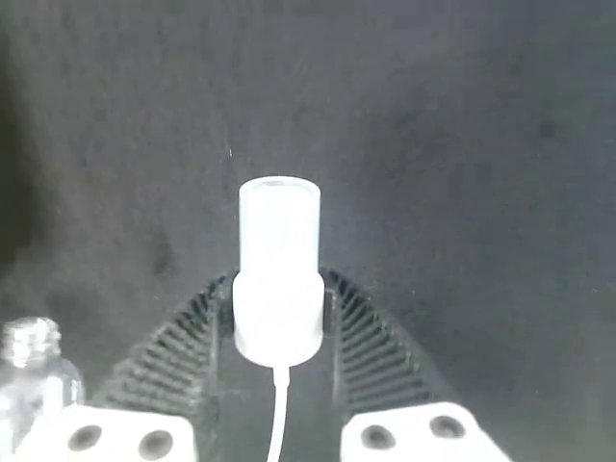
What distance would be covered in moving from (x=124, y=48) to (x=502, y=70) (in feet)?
0.566

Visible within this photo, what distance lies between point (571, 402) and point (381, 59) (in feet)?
0.647

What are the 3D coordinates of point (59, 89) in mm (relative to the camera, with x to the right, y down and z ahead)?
(-107, -60, 192)

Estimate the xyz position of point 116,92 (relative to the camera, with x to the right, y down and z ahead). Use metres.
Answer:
(-0.082, -0.059, 0.194)

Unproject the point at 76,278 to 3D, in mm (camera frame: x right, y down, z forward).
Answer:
(-103, 24, 200)

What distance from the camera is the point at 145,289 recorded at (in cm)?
20.2

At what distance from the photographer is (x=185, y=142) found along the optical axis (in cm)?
19.8

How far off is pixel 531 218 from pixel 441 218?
4.5 centimetres

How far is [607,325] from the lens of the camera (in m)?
0.222

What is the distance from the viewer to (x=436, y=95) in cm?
20.4

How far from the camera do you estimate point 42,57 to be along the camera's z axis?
0.190 m

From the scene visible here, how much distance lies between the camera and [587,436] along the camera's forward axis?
0.227 m

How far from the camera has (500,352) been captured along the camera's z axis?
21.9 cm

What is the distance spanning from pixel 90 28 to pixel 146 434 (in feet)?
0.592

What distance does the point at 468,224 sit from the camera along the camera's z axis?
0.211 m

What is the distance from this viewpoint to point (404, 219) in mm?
209

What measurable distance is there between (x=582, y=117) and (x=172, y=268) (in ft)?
0.682

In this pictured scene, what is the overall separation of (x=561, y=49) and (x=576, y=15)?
1.7 cm
